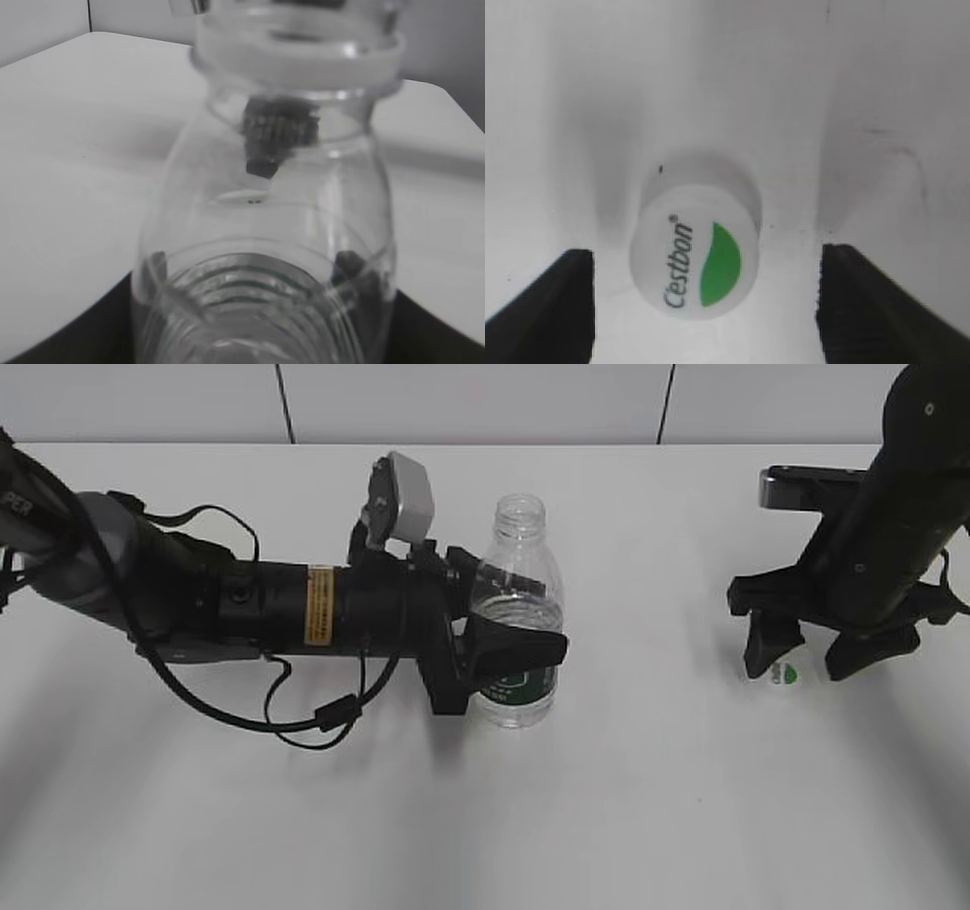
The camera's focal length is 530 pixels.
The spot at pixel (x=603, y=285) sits 14.0 cm from the camera.
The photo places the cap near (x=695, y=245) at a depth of 12.5 cm.
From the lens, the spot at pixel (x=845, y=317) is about 10.3 cm away.
